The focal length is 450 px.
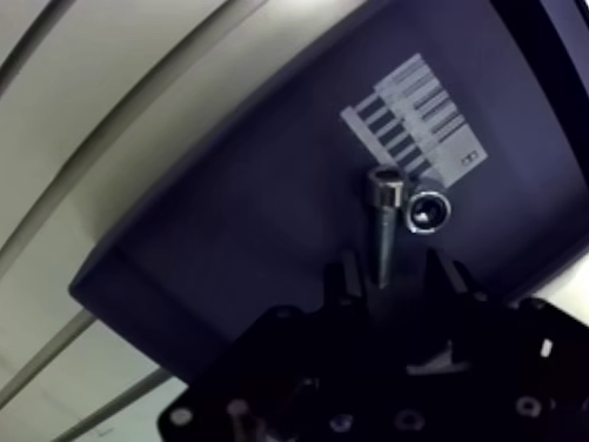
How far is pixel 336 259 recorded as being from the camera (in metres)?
0.18

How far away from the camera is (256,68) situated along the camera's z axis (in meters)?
0.15

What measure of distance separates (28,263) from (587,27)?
0.25 metres

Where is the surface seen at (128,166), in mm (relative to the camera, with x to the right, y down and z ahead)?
(-65, -21, 167)

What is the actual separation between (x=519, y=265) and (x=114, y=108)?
181 millimetres

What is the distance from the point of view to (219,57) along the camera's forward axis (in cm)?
15.0

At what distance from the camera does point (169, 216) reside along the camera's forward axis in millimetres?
172

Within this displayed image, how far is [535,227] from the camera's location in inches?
7.01

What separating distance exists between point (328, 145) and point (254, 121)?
2.8cm

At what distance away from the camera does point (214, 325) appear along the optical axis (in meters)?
0.20

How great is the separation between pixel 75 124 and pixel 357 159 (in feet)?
0.36

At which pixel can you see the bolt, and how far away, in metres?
(386, 229), 0.165 metres

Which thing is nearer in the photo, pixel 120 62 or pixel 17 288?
pixel 120 62

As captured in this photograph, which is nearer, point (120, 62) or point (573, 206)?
point (120, 62)

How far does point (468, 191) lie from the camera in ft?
0.56

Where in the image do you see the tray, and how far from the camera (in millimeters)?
(232, 235), 176 millimeters

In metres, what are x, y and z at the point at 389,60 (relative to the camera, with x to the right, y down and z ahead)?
(0.032, -0.055, 0.146)

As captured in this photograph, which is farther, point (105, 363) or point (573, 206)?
point (105, 363)

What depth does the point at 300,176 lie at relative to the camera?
6.52 inches
